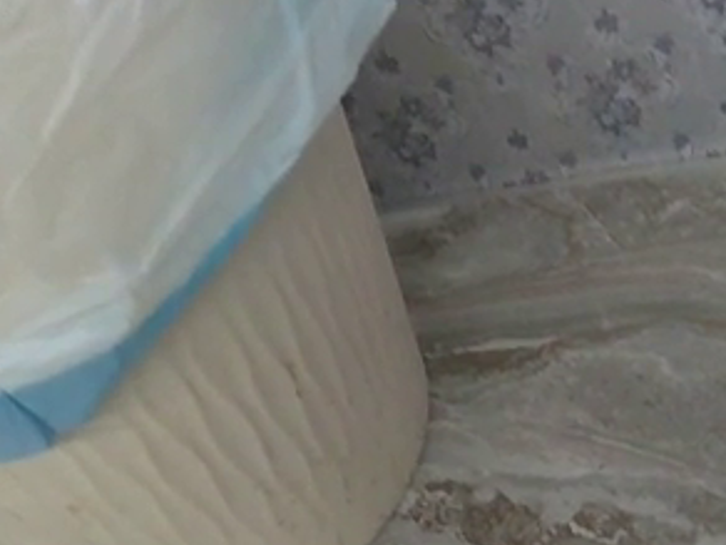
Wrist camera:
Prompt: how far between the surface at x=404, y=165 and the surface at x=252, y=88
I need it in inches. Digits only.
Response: 13.6

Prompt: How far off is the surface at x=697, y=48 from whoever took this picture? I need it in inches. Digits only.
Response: 19.6

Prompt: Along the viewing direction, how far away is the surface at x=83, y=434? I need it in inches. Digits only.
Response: 10.8

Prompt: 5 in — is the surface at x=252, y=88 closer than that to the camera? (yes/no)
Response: No.

